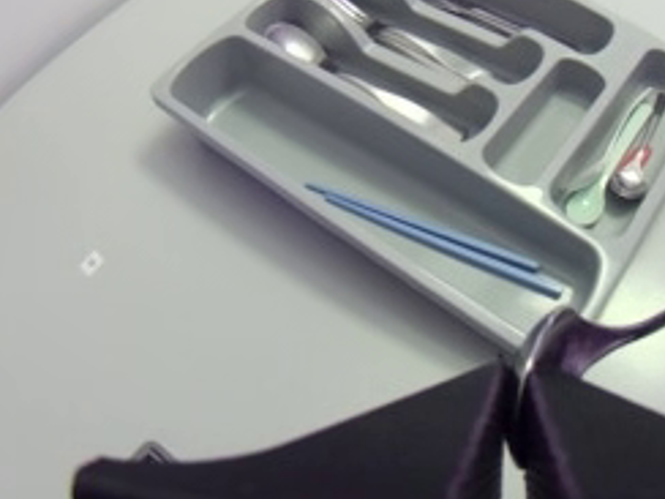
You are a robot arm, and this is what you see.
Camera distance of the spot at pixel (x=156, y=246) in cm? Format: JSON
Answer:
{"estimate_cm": 45.7}
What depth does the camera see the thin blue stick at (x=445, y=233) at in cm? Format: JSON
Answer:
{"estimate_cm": 40.8}
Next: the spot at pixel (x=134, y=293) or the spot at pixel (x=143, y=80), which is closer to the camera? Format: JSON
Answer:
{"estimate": "spot at pixel (x=134, y=293)"}
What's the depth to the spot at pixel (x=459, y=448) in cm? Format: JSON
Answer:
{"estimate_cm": 6.2}
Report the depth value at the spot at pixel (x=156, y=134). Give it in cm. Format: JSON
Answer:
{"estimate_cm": 51.4}
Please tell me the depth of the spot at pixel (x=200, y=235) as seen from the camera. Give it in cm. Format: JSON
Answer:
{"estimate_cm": 45.4}
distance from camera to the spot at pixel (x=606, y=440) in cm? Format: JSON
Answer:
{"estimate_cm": 5.9}
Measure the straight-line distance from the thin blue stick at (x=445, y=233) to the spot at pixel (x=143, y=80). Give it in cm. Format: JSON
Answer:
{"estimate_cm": 33.1}
